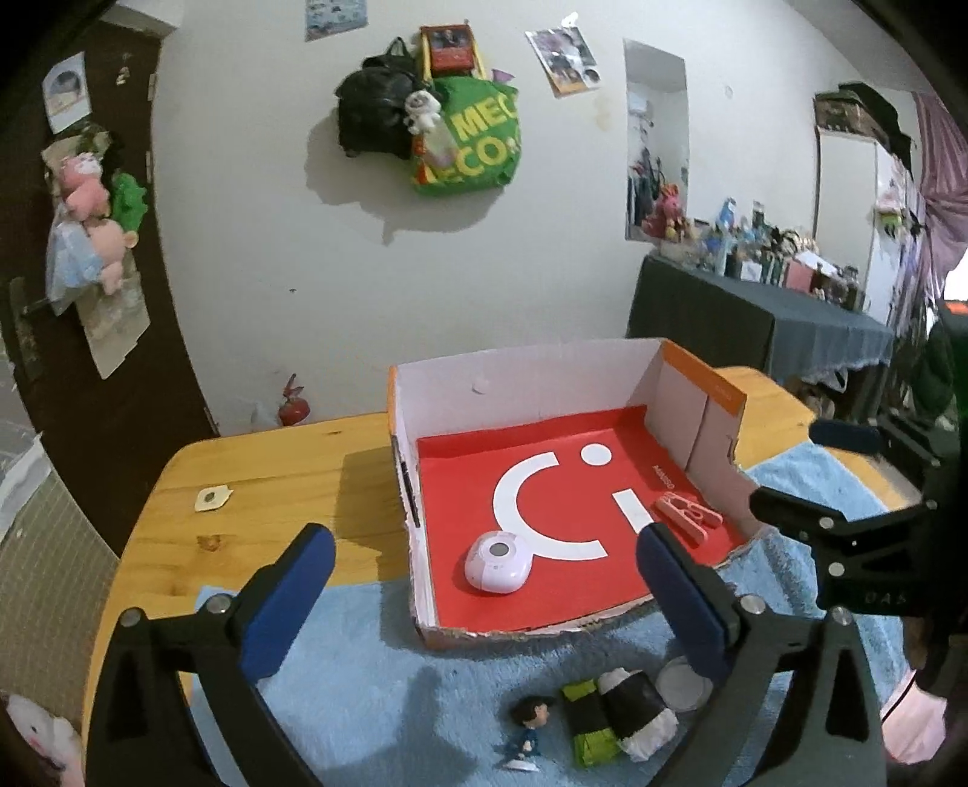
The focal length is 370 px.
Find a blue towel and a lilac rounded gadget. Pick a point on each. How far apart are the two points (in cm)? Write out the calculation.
Blue towel: pixel (376, 684), depth ≈ 18.9 cm
Lilac rounded gadget: pixel (497, 566), depth ≈ 23.8 cm
Gap in the image plane ≈ 10.8 cm
Depth gap = 23.8 - 18.9 = 4.9 cm
Total distance = sqrt(gap in the image plane^2 + depth gap^2) = sqrt(10.8^2 + 4.9^2) = 11.9 cm
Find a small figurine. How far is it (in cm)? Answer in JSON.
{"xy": [528, 733], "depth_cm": 15.5}
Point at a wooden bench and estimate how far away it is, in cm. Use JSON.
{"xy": [255, 485], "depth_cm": 35.4}
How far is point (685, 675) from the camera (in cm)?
17.7
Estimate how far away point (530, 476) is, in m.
0.350
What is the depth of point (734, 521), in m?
0.267
